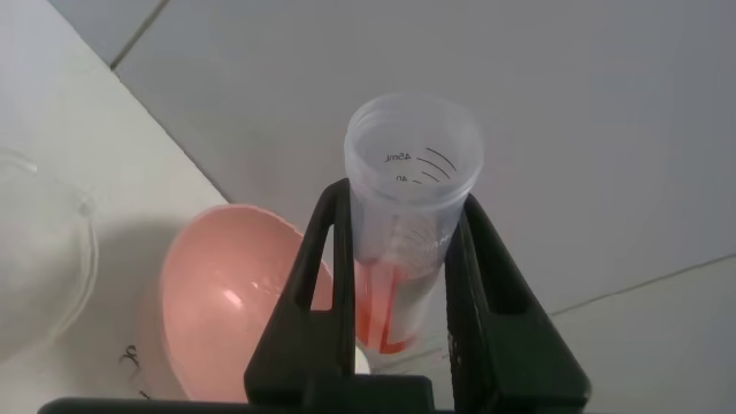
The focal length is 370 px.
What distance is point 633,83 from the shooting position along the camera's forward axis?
24.3 centimetres

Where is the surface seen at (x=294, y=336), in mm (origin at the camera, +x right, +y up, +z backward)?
(-14, -25, -75)

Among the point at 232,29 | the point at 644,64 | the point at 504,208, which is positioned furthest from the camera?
the point at 504,208

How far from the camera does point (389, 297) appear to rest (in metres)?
0.120

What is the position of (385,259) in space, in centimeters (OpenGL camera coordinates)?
(0.6, -1.4, -10.9)

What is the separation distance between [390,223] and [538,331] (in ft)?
0.144

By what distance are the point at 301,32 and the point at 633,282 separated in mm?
338

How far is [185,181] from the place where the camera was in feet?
1.043

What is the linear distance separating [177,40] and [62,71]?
0.084 meters

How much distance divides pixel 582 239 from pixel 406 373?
9.47 inches

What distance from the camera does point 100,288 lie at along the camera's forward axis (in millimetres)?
229

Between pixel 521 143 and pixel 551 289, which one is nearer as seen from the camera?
pixel 521 143

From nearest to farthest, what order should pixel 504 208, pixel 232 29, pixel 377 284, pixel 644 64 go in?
pixel 377 284 < pixel 644 64 < pixel 232 29 < pixel 504 208

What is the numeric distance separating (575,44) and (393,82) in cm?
12.1

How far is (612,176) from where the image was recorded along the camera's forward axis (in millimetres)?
276

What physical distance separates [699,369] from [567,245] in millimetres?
193

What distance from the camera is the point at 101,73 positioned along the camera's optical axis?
0.298 meters

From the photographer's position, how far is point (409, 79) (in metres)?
0.272

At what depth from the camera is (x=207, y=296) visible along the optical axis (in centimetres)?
26.1

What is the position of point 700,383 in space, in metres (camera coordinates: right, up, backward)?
(0.324, -0.167, -0.357)

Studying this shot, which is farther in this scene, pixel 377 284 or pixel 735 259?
pixel 735 259

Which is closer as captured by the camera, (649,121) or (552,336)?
(552,336)

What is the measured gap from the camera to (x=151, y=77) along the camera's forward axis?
30.4 centimetres
